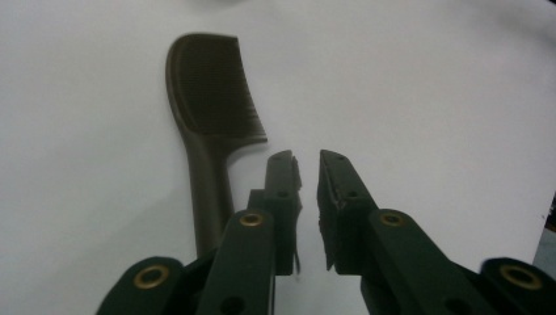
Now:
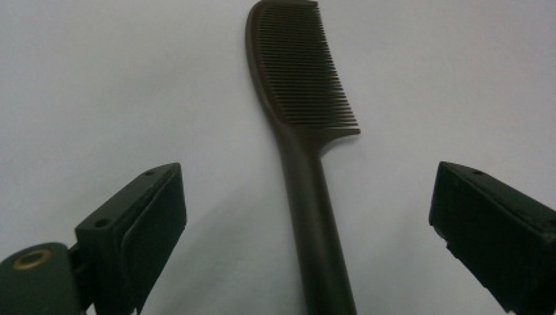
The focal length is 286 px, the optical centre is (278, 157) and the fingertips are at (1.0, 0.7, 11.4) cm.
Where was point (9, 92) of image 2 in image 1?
out of view
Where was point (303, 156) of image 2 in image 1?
[208, 159]
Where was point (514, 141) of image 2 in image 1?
[410, 147]
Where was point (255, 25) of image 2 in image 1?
[176, 54]
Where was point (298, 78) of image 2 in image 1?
[212, 96]
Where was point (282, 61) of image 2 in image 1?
[199, 83]
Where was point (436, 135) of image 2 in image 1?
[340, 144]
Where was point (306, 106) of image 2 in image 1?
[216, 119]
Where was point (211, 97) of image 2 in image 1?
[128, 114]
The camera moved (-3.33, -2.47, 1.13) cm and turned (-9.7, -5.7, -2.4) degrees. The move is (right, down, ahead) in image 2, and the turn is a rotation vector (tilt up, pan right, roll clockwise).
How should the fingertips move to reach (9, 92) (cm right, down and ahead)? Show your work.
Same point in image 1: out of view, so can't triangulate
Depth by eye ≈ 14.1 cm
Right of the camera = (x − centre x) × depth ÷ focal length = (9 − 278) × 14.1 ÷ 286 = -13.3 cm
Down from the camera = (y − centre y) × depth ÷ focal length = (92 − 157) × 14.1 ÷ 286 = -3.2 cm
Offset = (right, down, depth) − fingertips = (-13.3, -3.2, 14.1) − (1.0, 0.7, 11.4) = (-14.3, -3.9, 2.7) cm
If I closed now, would that point be between the fingertips? no
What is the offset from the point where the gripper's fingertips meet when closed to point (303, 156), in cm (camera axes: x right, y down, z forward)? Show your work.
Same point in image 1: (208, 159)
Lens distortion: small
Corrected for the turn = (208, 159) rotated by (9.7, 5.7, 2.4) degrees = (238, 108)
Shift in x = 238 − 303 = -65 px
Pixels from centre = 238 − 278 = -40 px
Depth = (focal length × move right − pixels from centre × move ahead) ÷ shift = (286 × (-3.33) − (-40) × 1.13) ÷ (-65) = (-952.38 − (-45.2)) ÷ (-65) = -907.18 ÷ (-65) = 14.0 cm
Right of the camera = (x − centre x) × depth ÷ focal length = (303 − 278) × 14.0 ÷ 286 = 1.2 cm
Down from the camera = (y − centre y) × depth ÷ focal length = (156 − 157) × 14.0 ÷ 286 = 0.0 cm
Offset = (right, down, depth) − fingertips = (1.2, 0.0, 14.0) − (1.0, 0.7, 11.4) = (0.2, -0.7, 2.6) cm
If I closed now, would that point be between the fingertips? no
